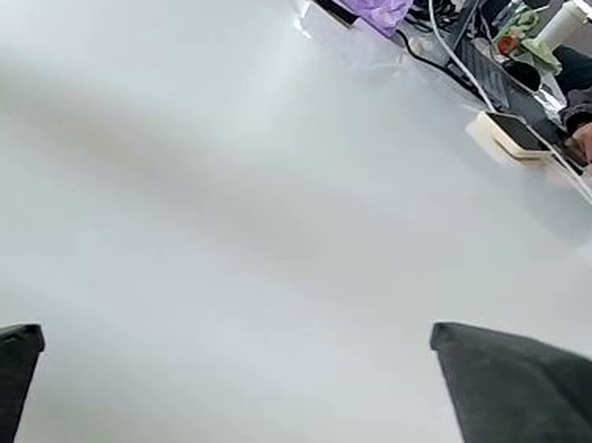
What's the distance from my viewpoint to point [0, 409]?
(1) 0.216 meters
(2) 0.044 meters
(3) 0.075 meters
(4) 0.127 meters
3
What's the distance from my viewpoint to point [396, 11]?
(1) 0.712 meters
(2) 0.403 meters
1
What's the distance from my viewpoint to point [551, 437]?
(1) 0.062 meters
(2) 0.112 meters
1
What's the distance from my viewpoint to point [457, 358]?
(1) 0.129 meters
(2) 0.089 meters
2
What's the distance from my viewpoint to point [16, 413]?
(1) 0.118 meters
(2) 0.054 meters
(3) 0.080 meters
3
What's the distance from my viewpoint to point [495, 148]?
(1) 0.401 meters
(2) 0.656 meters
2
